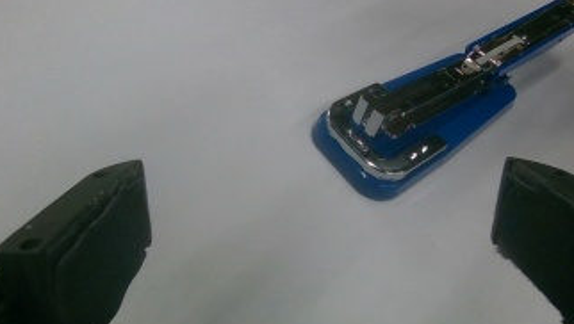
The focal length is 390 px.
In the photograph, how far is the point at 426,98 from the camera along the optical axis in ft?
0.645

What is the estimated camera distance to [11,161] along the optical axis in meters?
0.177

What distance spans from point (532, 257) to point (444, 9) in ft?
0.939

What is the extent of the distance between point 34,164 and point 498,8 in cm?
35.4

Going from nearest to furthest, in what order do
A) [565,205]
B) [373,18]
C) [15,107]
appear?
[565,205]
[15,107]
[373,18]

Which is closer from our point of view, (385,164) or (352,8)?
(385,164)

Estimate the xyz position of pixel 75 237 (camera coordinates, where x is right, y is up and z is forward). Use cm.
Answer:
(-3.6, -1.3, 6.6)

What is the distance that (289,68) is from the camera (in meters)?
0.242

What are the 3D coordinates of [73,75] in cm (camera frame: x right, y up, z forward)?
(-12.0, 4.9, 21.4)

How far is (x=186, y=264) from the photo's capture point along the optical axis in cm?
16.1

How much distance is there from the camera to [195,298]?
0.154 metres

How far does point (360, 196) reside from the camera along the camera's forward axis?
0.632 ft

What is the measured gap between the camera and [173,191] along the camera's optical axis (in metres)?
0.180

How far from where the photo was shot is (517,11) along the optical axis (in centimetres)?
32.4

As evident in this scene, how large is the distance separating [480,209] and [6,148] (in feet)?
0.770

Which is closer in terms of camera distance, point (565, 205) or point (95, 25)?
point (565, 205)

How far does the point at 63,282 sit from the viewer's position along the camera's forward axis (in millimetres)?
63

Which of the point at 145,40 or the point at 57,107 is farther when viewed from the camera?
the point at 145,40

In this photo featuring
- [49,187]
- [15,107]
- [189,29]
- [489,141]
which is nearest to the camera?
[49,187]

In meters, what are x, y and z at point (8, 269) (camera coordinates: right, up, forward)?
(-0.044, -0.017, 0.060)

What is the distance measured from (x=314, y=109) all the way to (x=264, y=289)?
0.107 meters

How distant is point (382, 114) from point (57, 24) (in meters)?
0.207

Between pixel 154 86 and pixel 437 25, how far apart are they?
0.704 feet
